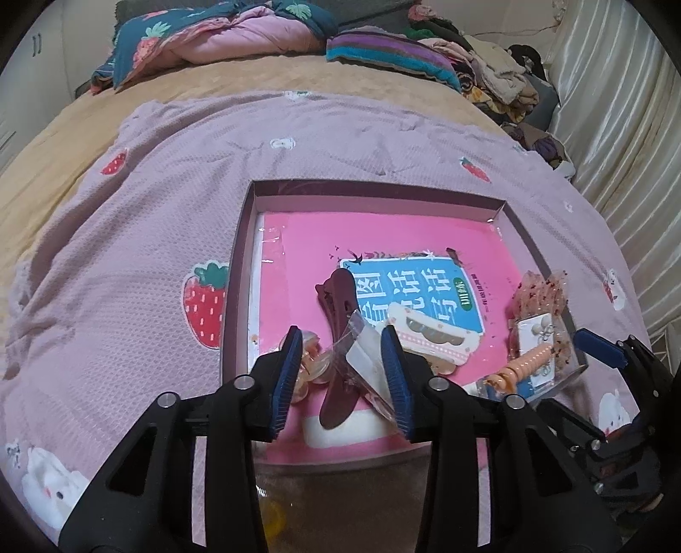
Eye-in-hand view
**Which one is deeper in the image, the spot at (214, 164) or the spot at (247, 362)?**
spot at (214, 164)

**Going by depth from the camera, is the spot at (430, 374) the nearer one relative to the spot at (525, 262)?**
Yep

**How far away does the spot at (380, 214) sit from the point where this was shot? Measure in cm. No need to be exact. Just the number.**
27

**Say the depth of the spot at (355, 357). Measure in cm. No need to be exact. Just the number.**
14

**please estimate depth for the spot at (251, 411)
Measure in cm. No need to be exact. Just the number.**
7

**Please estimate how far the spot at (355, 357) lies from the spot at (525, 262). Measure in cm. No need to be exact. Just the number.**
24

